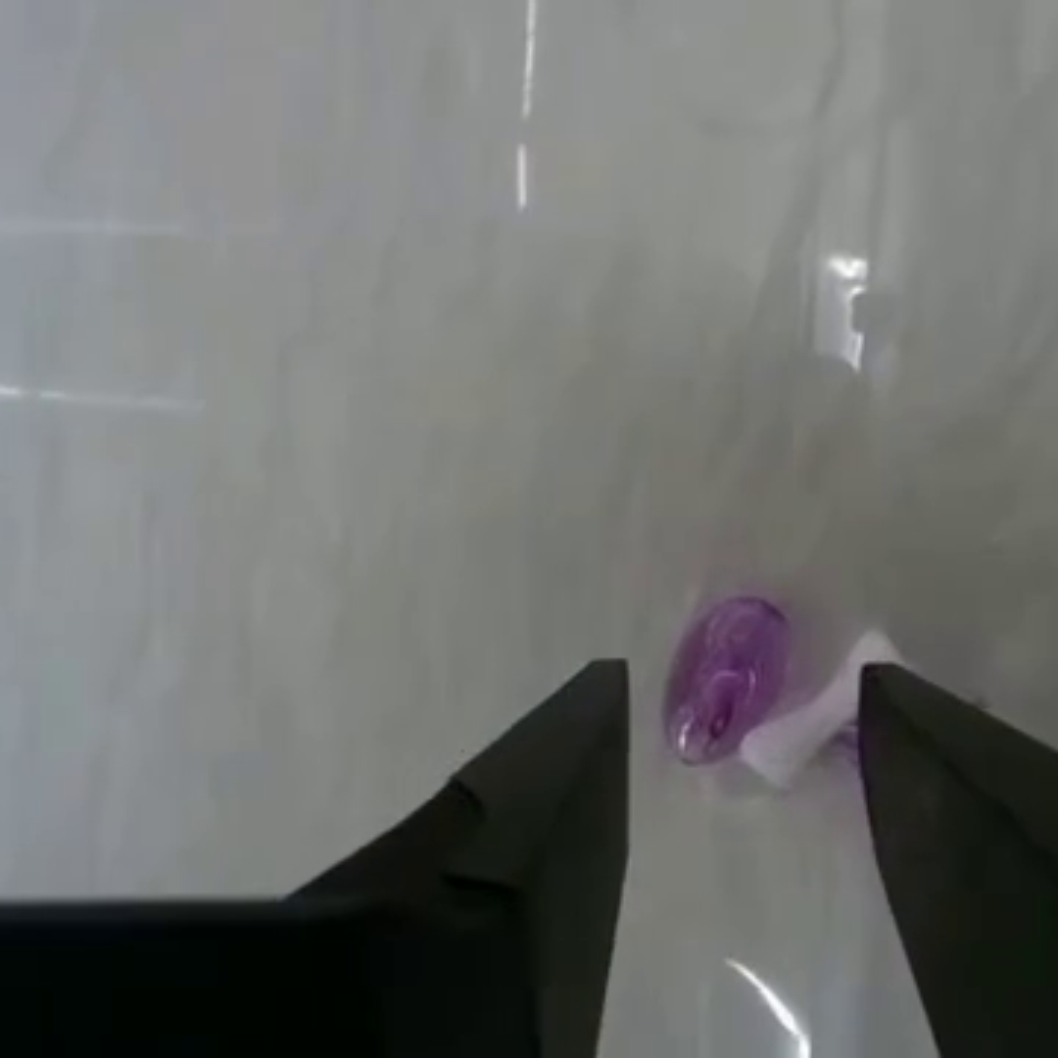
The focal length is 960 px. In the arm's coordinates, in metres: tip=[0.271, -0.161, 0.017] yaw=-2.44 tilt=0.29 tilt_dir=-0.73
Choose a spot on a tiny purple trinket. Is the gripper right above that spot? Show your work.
Tiny purple trinket: at (733, 650)
Going straight down, the gripper lands at: (741, 669)
Offset right in the picture ≈ -0.002 m
Offset up in the picture ≈ 0.003 m
Picture right, in the arm's axes = (cos(yaw), sin(yaw)) = (cos(-2.44), sin(-2.44)) = (-0.764, -0.645)
Picture up, in the arm's axes = (-sin(yaw), cos(yaw)) = (0.645, -0.764)
Move = offset right * picture right + offset up * picture up = -0.002 * (-0.764, -0.645) + 0.003 * (0.645, -0.764) = (0.003, -0.001) m
Target = tip + move = (0.271, -0.161) + (0.003, -0.001) = (0.274, -0.162) m
Length of the move = sqrt(0.003^2 + (-0.001)^2) = 0.003 m
Lined up (within 0.02 m)? 0.003 < 0.02, so yes
